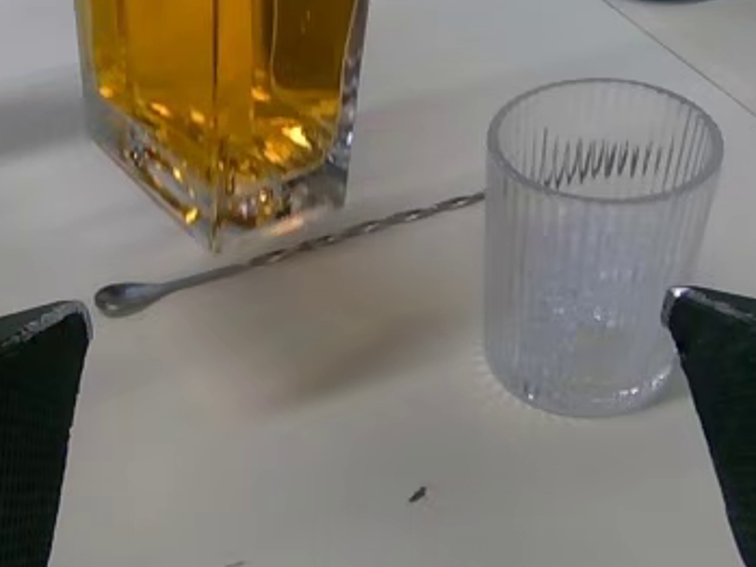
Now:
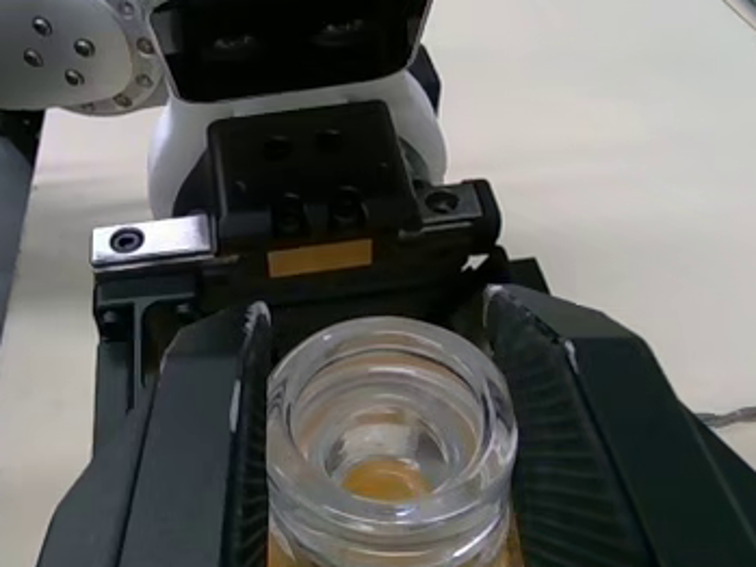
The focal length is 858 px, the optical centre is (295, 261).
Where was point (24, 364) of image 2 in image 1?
out of view
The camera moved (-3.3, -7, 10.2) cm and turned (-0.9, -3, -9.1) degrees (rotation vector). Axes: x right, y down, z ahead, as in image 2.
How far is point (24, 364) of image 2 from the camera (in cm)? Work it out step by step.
Match in image 1: out of view, so can't triangulate
Estimated depth ≈ 30.1 cm
